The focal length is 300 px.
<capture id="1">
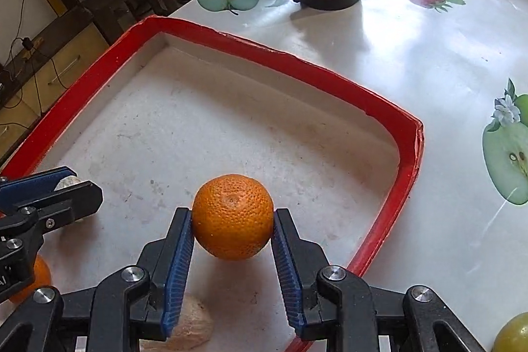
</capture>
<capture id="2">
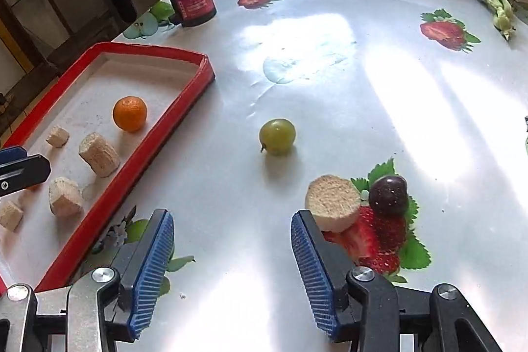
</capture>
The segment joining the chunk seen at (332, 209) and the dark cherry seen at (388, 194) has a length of 3.7 cm.
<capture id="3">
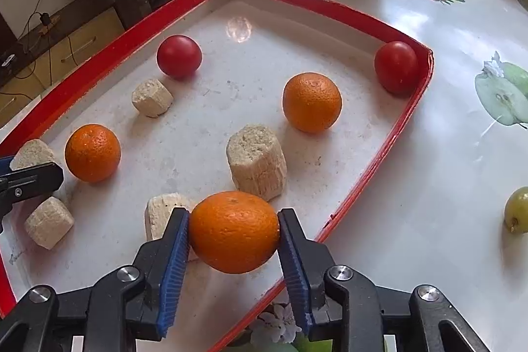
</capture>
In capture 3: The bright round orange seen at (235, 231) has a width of 3.3 cm.
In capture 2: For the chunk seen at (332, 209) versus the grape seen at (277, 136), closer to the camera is the chunk.
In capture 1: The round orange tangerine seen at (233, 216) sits 10.8 cm from the camera.
